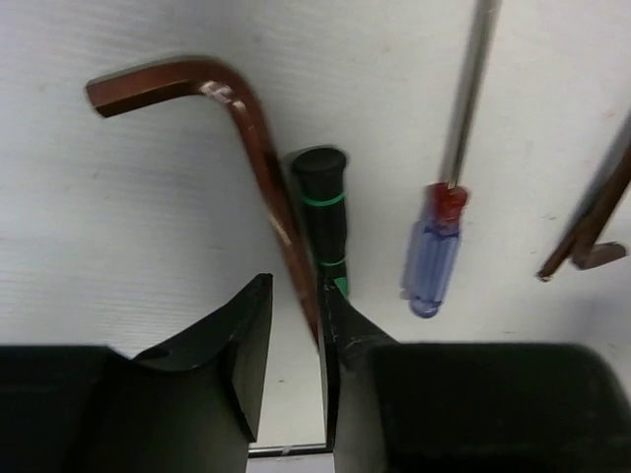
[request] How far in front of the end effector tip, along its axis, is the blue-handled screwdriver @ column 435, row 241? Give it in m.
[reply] 0.025
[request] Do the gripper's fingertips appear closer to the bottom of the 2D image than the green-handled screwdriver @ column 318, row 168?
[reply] Yes
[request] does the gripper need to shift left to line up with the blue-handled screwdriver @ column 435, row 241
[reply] No
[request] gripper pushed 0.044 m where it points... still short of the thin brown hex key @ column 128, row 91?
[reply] No
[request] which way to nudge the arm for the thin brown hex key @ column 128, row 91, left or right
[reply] left
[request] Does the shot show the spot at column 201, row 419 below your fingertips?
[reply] Yes
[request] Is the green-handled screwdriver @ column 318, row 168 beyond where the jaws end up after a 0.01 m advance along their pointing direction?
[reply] Yes
